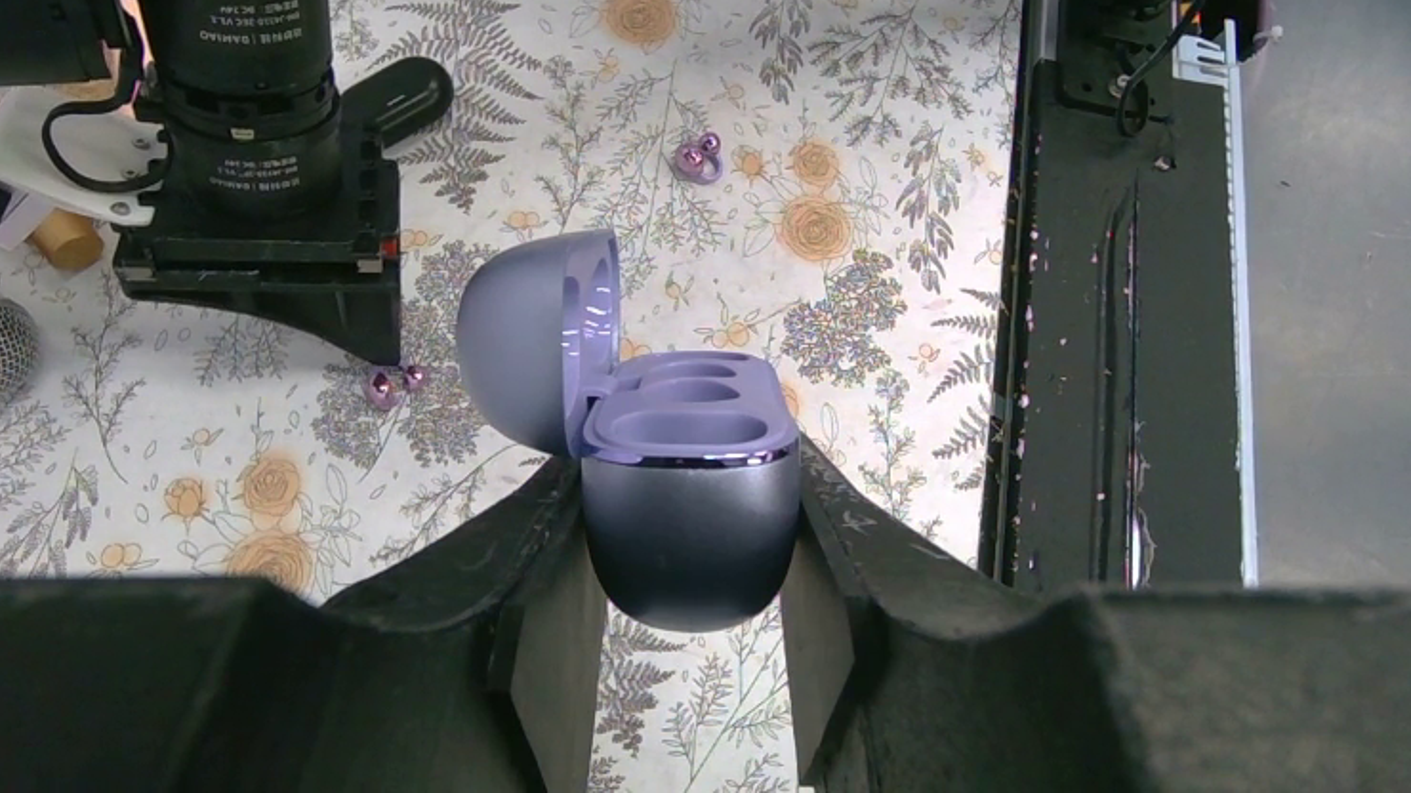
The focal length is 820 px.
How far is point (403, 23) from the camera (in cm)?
48.2
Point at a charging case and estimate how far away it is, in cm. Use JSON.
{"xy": [675, 426], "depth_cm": 10.3}
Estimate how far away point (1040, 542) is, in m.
0.415
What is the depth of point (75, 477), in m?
0.388
